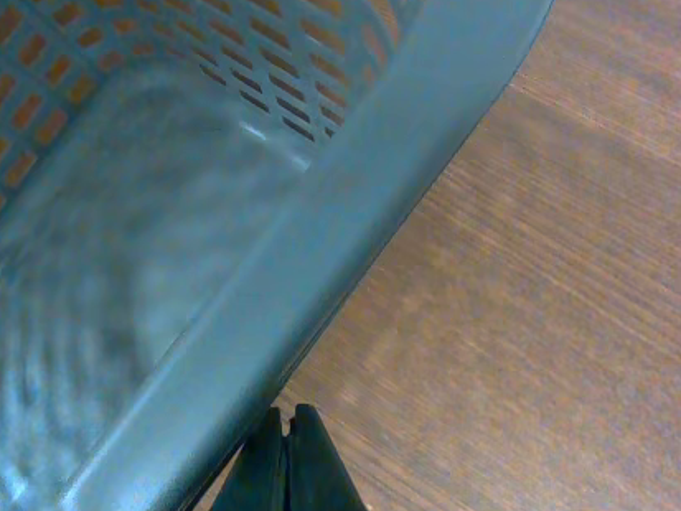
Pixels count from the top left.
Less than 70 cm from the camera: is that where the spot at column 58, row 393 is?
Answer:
Yes.
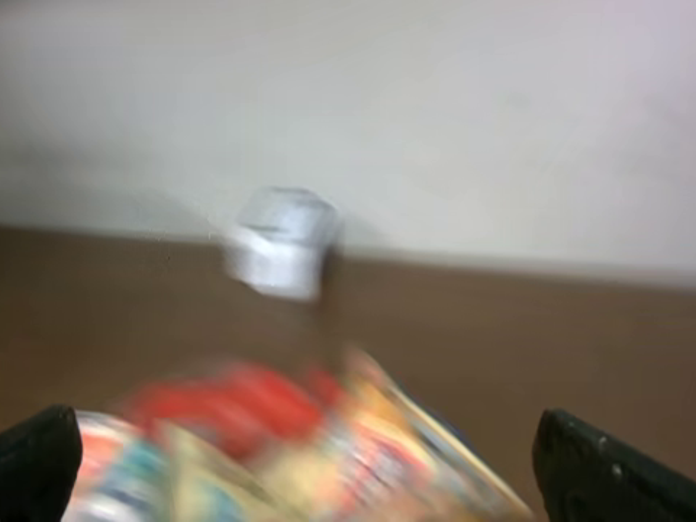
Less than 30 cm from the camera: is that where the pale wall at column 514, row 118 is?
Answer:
No.
